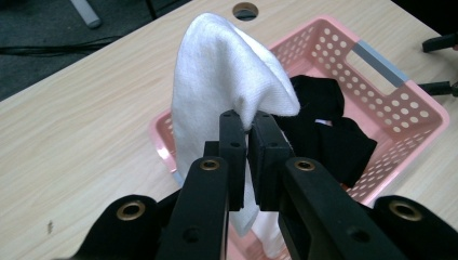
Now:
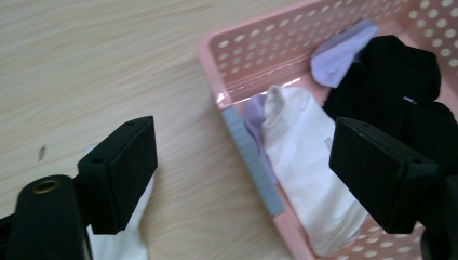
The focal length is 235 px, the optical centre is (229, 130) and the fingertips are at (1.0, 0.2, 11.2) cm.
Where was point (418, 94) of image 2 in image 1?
[328, 115]
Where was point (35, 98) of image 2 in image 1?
[37, 184]
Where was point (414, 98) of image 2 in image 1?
[326, 118]
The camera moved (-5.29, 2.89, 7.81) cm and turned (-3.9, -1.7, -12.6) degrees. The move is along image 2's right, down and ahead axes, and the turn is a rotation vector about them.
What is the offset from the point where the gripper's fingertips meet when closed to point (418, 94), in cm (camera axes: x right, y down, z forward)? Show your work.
Same point in image 1: (328, 115)
Lens distortion: small
With the camera's turn undone = (328, 115) rotated by (3.9, 1.7, 12.6) degrees = (339, 122)
Disparity in x = 339 - 418 = -79 px
Pixels from centre = 339 - 229 = 110 px
Depth = (focal length · move right - pixels from centre · move ahead) / disparity = (235 · (-5.29) - 110 · 7.81) / (-79) = (-1243.15 - 859.1) / (-79) = -2102.25 / (-79) = 26.6 cm
Right of the camera ≈ 21.7 cm
Down from the camera ≈ -4.0 cm
Offset = (right, down, depth) - fingertips = (21.7, -4.0, 26.6) - (1.0, 0.2, 11.2) = (20.7, -4.2, 15.4) cm
Between the fingers? no
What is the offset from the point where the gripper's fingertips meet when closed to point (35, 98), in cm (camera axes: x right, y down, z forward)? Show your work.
Same point in image 1: (37, 184)
Lens distortion: small
With the camera's turn undone = (37, 184) rotated by (3.9, 1.7, 12.6) degrees = (44, 126)
Disparity in y = 126 - 98 = 28 px
Pixels from centre = 126 - 130 = -4 px
Depth = (focal length · move down - pixels from centre · move ahead) / disparity = (235 · 2.89 - (-4) · 7.81) / 28 = (679.15 - (-31.24)) / 28 = 710.39 / 28 = 25.4 cm
Right of the camera ≈ -21.2 cm
Down from the camera ≈ -3.5 cm
Offset = (right, down, depth) - fingertips = (-21.2, -3.5, 25.4) - (1.0, 0.2, 11.2) = (-22.2, -3.7, 14.2) cm
Between the fingers? no
